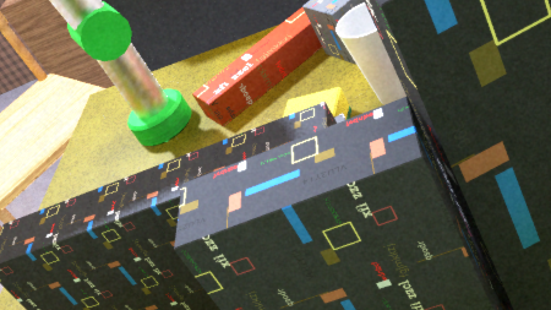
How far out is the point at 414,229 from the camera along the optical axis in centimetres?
48.5

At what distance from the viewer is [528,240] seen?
0.531m

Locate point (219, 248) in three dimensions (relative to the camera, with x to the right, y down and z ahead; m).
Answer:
(-0.034, 0.057, 0.492)

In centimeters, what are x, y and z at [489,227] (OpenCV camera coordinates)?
(13.8, 4.7, 51.7)

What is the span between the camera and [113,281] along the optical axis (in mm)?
627

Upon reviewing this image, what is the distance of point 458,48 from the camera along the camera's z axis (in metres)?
0.443

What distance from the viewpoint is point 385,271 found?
506 millimetres

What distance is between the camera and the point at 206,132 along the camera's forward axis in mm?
1011

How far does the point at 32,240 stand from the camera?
618mm

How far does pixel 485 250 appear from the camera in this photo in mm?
542

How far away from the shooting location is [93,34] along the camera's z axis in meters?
0.944

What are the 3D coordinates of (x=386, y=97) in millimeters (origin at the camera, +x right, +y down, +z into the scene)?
(120, -62, 870)
